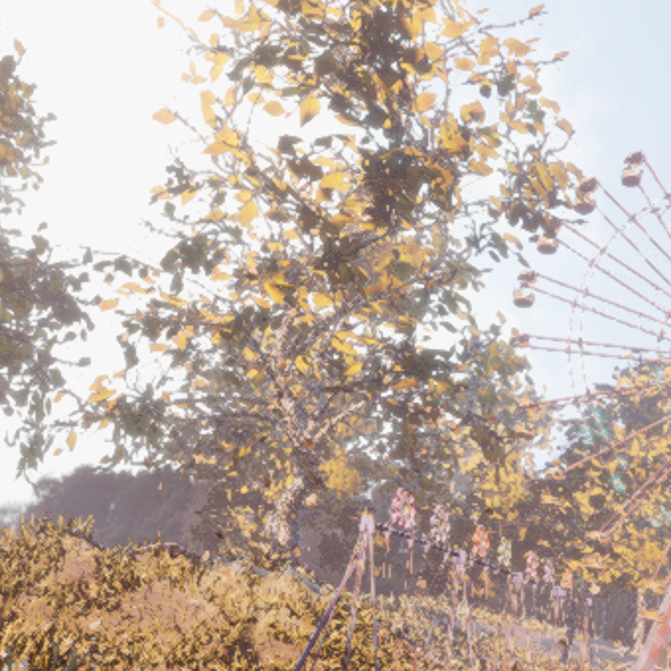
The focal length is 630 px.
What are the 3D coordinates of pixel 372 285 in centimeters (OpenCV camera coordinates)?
(202, -237, 3364)

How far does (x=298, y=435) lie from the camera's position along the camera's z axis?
103 feet

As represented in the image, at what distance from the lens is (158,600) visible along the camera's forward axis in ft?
82.3

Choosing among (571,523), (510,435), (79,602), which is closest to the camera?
(79,602)

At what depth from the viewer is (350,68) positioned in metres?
22.7

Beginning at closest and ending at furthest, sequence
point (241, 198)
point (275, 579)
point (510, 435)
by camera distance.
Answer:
point (275, 579) → point (241, 198) → point (510, 435)

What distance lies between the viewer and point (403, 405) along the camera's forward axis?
38.5 metres

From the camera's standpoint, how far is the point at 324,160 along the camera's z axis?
88.6 feet

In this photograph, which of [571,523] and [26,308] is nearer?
[26,308]

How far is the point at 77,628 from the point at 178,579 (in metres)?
4.88

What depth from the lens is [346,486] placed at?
6118cm

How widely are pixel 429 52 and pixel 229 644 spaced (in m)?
23.4

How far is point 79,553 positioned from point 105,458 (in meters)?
8.19

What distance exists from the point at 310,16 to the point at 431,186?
7.77 meters

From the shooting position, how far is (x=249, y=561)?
3010 centimetres

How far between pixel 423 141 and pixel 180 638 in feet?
72.4

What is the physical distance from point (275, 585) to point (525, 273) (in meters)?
34.0

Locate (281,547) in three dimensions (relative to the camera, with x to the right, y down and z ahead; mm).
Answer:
(-3117, 12540, 35751)

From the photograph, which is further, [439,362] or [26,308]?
[26,308]

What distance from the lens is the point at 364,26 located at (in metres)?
21.4

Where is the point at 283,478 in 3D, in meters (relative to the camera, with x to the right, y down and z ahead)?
(-4.80, 13.77, 58.61)

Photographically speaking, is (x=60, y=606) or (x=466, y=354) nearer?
(x=60, y=606)

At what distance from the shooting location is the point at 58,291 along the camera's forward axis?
45055mm
